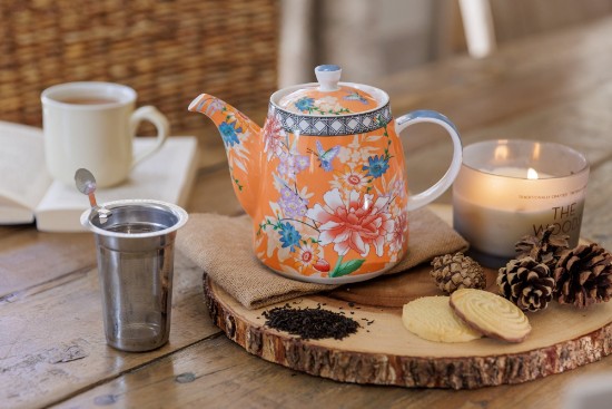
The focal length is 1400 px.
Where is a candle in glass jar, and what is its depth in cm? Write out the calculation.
Location: (517, 193)
Endpoints: (453, 210), (588, 175)
Apparent size = sqrt((588 - 453)^2 + (210 - 175)^2) = 139 px
Physical size ≈ 11.2 cm
Depth = focal length * physical size / apparent size = 1400 * 11.2 / 139 = 112.8 cm
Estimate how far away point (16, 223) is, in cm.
125.8
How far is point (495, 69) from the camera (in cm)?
176.5
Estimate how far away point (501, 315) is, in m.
1.028
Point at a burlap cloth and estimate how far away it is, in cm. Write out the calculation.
Location: (272, 286)
Endpoints: (178, 249), (465, 244)
Apparent size = sqrt((465 - 178)^2 + (249 - 244)^2) = 287 px
Physical size ≈ 23.2 cm
Depth = focal length * physical size / apparent size = 1400 * 23.2 / 287 = 113.2 cm
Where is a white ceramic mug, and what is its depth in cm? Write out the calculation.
Location: (95, 130)
Endpoints: (43, 128), (168, 133)
Apparent size = sqrt((168 - 43)^2 + (133 - 128)^2) = 125 px
Physical size ≈ 11.4 cm
Depth = focal length * physical size / apparent size = 1400 * 11.4 / 125 = 127.7 cm
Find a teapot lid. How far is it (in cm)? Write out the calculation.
Location: (328, 96)
Endpoints: (280, 98), (373, 96)
Apparent size = sqrt((373 - 280)^2 + (98 - 96)^2) = 93 px
Physical size ≈ 7.1 cm
Depth = focal length * physical size / apparent size = 1400 * 7.1 / 93 = 106.9 cm
